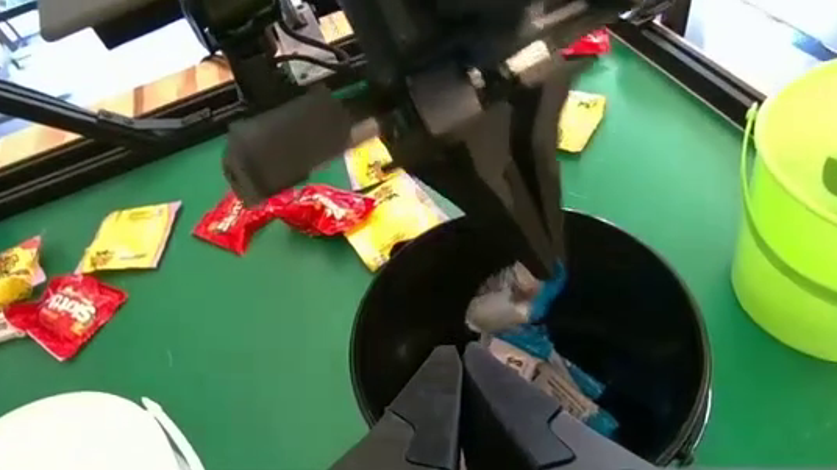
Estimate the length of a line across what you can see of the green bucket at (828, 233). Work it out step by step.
Physical size ≈ 16.2 cm
Edges: (818, 66), (818, 358)
Size in pixels = 358 − 66 = 292 px
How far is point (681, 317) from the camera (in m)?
0.21
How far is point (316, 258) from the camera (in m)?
0.42
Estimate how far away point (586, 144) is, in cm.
43.7
